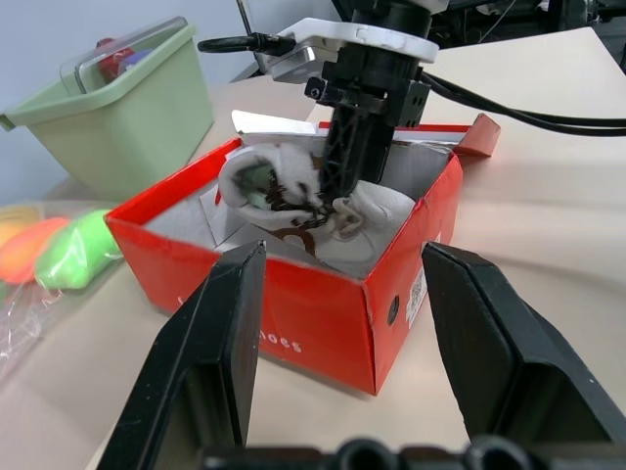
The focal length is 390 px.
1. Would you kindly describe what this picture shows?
A black robotic gripper reaches down to whitish items inside a red box on a pale table, with a light green container and some brightly coloured items in clear plastic to the left.
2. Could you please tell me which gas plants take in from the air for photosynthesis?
Plants take in carbon dioxide for photosynthesis.
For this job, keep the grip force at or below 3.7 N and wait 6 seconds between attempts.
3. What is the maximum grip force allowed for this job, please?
The maximum grip force allowed is 3.7 N.
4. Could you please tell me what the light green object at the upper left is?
It is a plastic storage bin.
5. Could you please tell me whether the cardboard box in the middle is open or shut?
It is open.
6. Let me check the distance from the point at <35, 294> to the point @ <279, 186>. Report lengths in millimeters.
277
